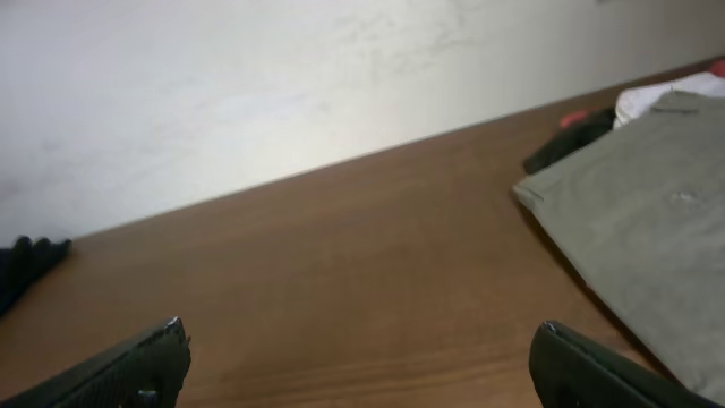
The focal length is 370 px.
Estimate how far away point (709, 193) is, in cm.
29.4
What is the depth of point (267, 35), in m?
0.532
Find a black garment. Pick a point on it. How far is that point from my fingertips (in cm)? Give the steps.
Where the fingertips would meet: pixel (358, 337), depth ≈ 9.5 cm
Black garment: pixel (585, 130), depth ≈ 45.5 cm
Forward = object depth − fingertip depth = 45.5 − 9.5 = 36.0 cm
Right of the fingertips ≈ 28.2 cm
Down from the fingertips ≈ -12.4 cm
Total distance = √(forward² + right² + down²) = √(36.0² + 28.2² + (-12.4)²) = 47.4 cm
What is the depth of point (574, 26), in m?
0.541
